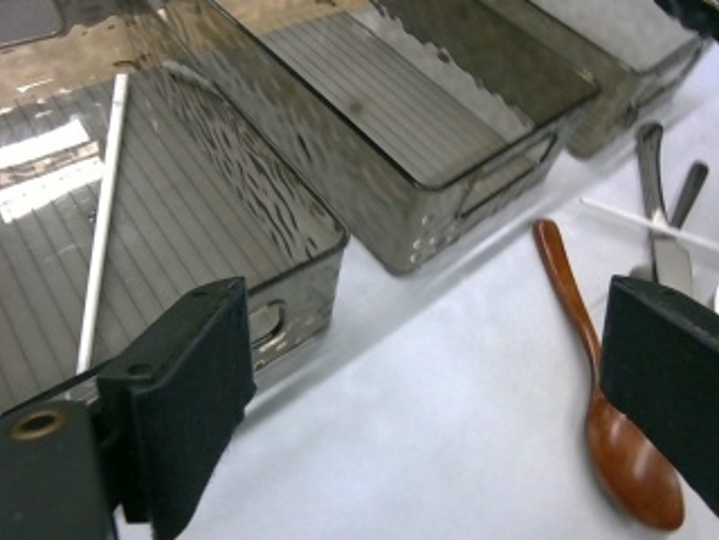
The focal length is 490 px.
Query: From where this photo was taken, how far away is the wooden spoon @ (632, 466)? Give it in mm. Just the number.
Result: 217
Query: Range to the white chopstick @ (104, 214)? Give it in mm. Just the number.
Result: 278
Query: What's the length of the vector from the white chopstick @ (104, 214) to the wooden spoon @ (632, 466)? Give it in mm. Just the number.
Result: 300
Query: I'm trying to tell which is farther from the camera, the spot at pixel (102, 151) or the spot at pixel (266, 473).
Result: spot at pixel (102, 151)
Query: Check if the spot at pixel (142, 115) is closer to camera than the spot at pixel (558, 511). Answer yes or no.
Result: no
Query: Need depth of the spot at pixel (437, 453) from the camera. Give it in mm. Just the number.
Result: 232
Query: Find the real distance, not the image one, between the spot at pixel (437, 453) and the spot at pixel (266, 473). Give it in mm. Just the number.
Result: 80
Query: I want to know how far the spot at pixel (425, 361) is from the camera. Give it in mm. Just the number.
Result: 257
